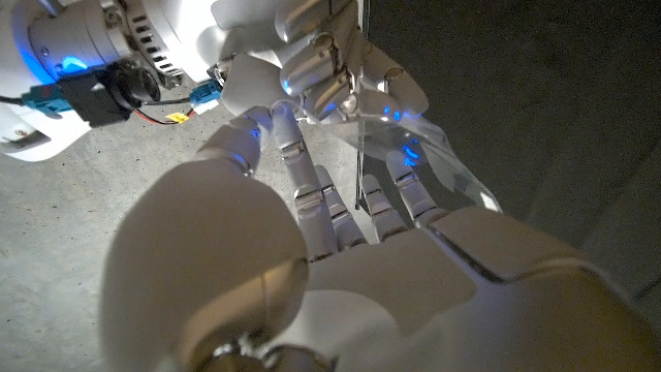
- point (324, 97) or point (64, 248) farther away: point (64, 248)
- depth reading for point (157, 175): 77.2 centimetres
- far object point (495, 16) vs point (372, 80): point (495, 16)
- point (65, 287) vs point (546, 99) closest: point (546, 99)
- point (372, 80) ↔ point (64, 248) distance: 109.4 centimetres
